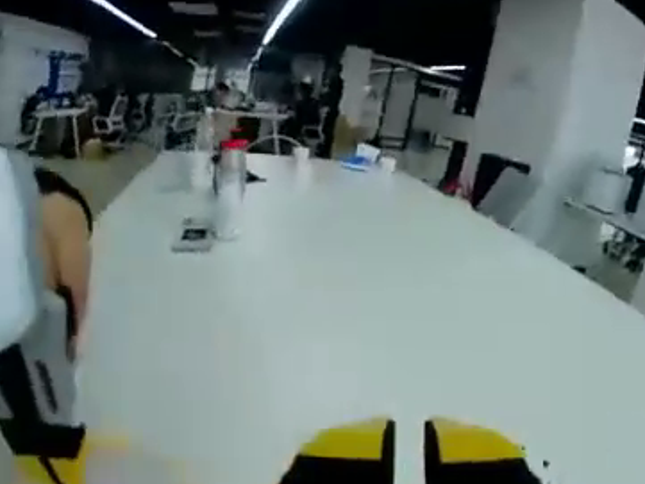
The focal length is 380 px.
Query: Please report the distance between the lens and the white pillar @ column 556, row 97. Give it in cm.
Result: 235 cm
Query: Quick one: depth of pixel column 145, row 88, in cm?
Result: 503 cm
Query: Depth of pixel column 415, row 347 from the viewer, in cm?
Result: 48 cm
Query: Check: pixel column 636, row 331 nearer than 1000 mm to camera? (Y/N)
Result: Y
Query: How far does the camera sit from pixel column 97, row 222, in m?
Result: 0.77 m
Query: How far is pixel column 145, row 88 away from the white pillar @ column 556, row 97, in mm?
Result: 5452 mm
